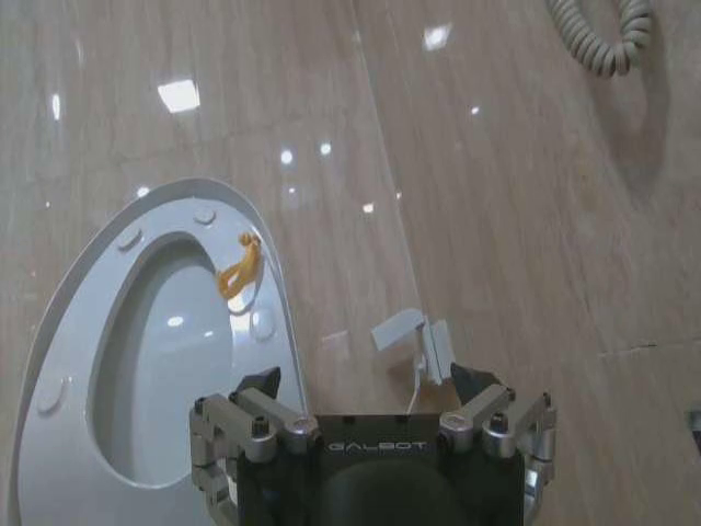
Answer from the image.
Input: Work out how far the point at <397, 330> is from the camera's viewpoint.
A. 0.762 meters
B. 0.440 meters
C. 1.320 meters
Output: A.
Input: please estimate depth for the point at <239, 121>
A. 0.877 meters
B. 1.547 meters
C. 2.728 meters
Output: A.
Input: What is the distance between the point at <154, 382> and the point at <645, 226>, measured point to point?
A. 0.306 meters
B. 0.146 meters
C. 1.336 meters
D. 0.639 meters
Output: D.
Input: farther from camera: the point at <154, 382> or the point at <645, 226>?
A. the point at <154, 382>
B. the point at <645, 226>
Output: A.
